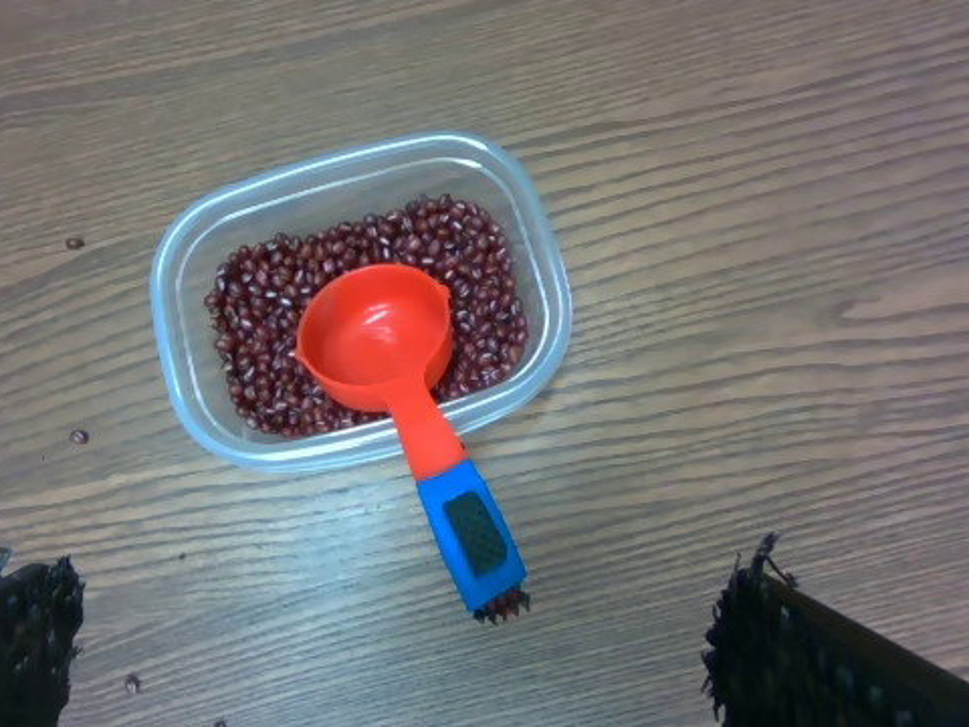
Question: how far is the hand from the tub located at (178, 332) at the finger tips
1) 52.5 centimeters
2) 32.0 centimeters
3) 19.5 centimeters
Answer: 3)

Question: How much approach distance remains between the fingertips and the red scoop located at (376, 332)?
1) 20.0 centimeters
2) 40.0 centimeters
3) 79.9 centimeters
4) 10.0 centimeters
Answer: 1)

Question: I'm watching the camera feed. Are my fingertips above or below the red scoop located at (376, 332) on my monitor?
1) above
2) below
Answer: 2)

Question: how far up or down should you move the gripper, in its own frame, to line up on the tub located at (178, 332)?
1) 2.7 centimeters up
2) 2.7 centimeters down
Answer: 2)

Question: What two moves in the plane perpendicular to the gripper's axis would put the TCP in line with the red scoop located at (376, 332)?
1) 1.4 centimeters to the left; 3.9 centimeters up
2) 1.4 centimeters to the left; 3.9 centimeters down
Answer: 2)

